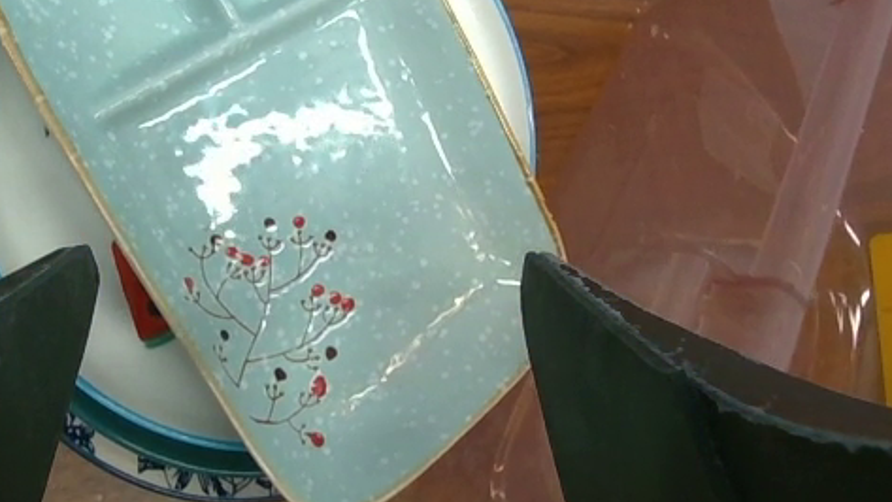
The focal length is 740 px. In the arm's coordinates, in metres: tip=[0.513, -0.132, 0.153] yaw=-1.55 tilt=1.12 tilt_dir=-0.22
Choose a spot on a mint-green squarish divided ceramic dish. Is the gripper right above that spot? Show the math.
Mint-green squarish divided ceramic dish: at (214, 0)
Going straight down, the gripper lands at: (198, 283)
Offset right in the image ≈ 0.000 m
Offset up in the image ≈ 0.086 m
Image right, in the arm's axes = (cos(yaw), sin(yaw)) = (cos(-1.55), sin(-1.55)) = (0.021, -1.000)
Image up, in the arm's axes = (-sin(yaw), cos(yaw)) = (1.000, 0.021)
Move = offset right · image right + offset up · image up = 0.000 · (0.021, -1.000) + 0.086 · (1.000, 0.021) = (0.086, 0.002) m
Target = tip + move = (0.513, -0.132) + (0.086, 0.002) = (0.599, -0.130) m
Length of the move = √(0.086² + 0.002²) = 0.086 m
Lined up (within 0.02 m)? 0.086 ≥ 0.02, so no
